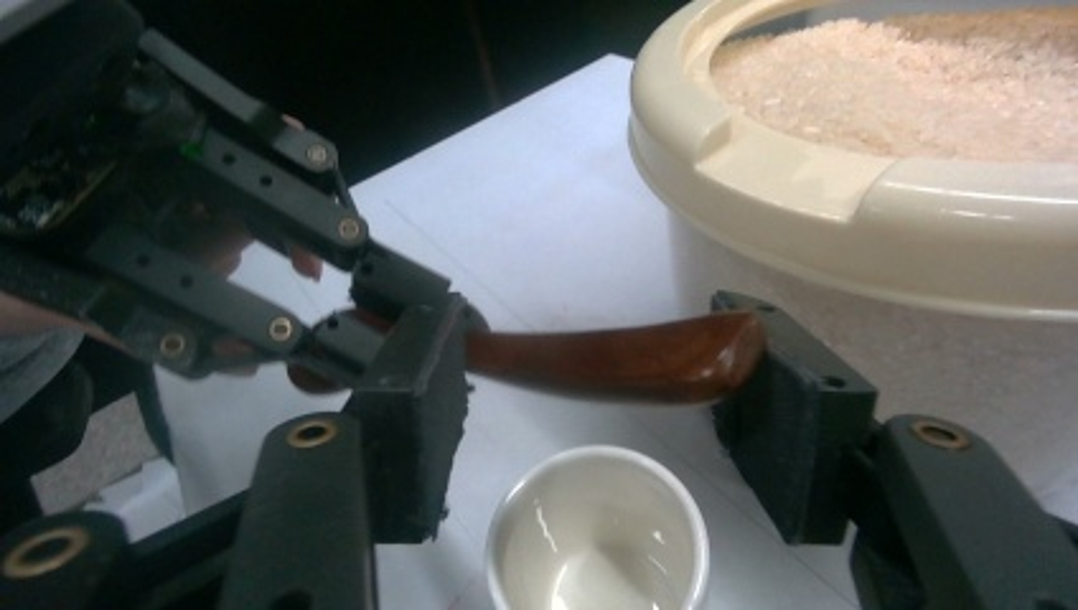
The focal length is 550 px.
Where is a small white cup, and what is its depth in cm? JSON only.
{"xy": [596, 540], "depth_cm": 19.5}
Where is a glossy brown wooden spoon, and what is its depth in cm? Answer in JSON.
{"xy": [682, 362], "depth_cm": 8.2}
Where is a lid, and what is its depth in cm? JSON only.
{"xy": [936, 235], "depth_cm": 11.0}
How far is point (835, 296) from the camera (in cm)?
14.1
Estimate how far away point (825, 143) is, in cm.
14.2
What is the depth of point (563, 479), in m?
0.179
